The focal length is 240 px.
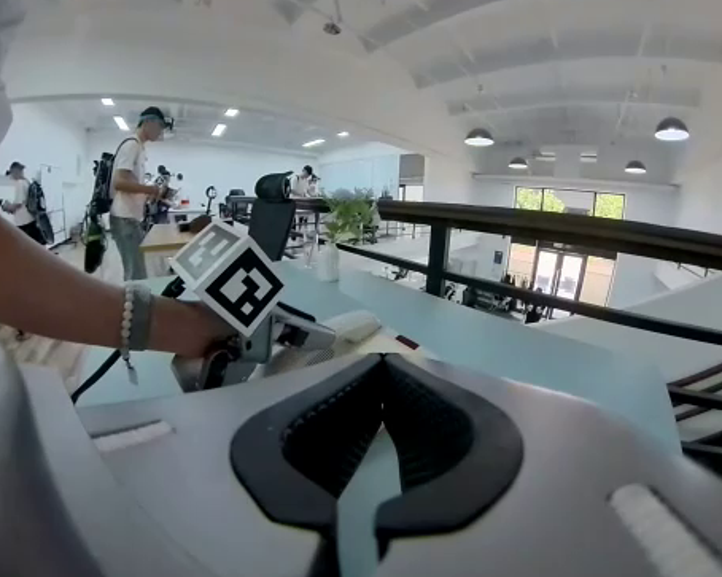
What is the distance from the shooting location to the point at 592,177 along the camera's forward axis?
3582 millimetres

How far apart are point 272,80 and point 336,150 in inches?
118.74

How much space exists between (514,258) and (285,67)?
760.5cm

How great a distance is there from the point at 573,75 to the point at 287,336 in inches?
204.73

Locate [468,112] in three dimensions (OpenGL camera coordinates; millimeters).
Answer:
(2431, 3939, -4142)

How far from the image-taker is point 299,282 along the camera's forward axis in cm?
76.5

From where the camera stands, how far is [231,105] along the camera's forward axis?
237.6 cm

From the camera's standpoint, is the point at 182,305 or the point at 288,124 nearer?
the point at 182,305

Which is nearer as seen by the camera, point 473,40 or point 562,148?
point 473,40

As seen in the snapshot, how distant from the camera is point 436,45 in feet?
8.202

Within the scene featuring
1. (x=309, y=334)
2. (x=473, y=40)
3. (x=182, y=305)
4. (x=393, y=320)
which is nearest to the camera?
(x=182, y=305)

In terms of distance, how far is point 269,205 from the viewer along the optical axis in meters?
1.226

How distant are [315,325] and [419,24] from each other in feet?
13.849

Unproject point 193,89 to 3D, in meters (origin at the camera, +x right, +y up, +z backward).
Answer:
(-2.184, 2.300, -2.011)

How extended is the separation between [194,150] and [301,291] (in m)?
5.600

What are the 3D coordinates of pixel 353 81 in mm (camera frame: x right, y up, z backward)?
(-196, 3421, -3081)

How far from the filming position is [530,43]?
1.862 m

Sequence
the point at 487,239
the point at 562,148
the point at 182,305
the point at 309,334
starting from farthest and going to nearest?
1. the point at 487,239
2. the point at 562,148
3. the point at 309,334
4. the point at 182,305

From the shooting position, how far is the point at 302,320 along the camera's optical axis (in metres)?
0.282

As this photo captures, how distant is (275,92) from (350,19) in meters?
1.585

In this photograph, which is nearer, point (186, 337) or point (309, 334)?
point (186, 337)

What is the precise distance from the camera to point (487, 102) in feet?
12.082

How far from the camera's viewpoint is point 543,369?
36.1 centimetres
